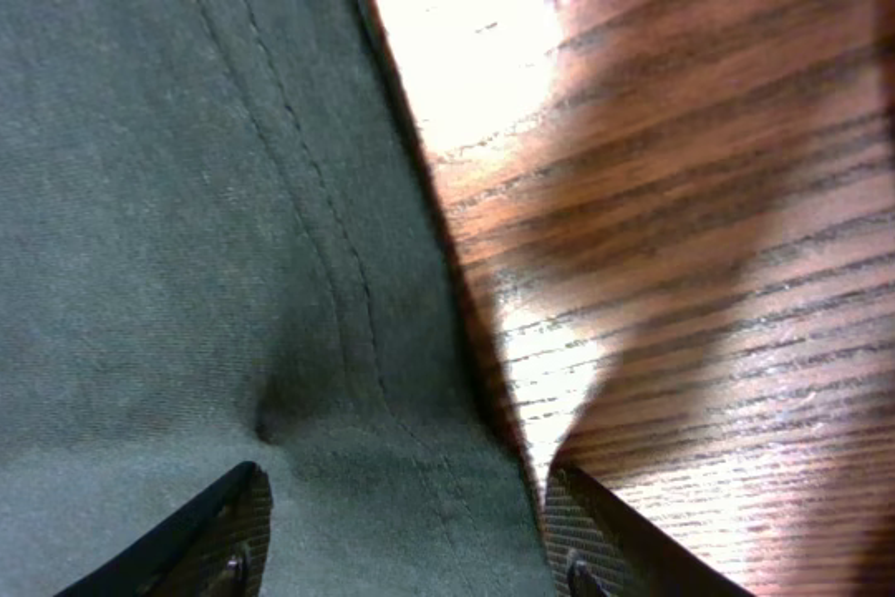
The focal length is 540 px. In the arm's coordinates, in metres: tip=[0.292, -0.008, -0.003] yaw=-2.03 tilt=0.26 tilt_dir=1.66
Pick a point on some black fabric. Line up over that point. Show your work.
Black fabric: at (169, 314)
Going straight down, the gripper lands at: (411, 470)
Error right in the picture ≈ -0.044 m
Error up in the picture ≈ 0.027 m
Picture right, in the arm's axes = (cos(yaw), sin(yaw)) = (cos(-2.03), sin(-2.03)) = (-0.443, -0.896)
Picture up, in the arm's axes = (-sin(yaw), cos(yaw)) = (0.896, -0.443)
Move = error right × picture right + error up × picture up = -0.044 × (-0.443, -0.896) + 0.027 × (0.896, -0.443) = (0.044, 0.027) m
Goal = tip + move = (0.292, -0.008) + (0.044, 0.027) = (0.336, 0.019) m
Distance to move = √(0.044² + 0.027²) = 0.052 m
Lined up to begin with (within 0.02 m)? 0.052 ≥ 0.02, so no
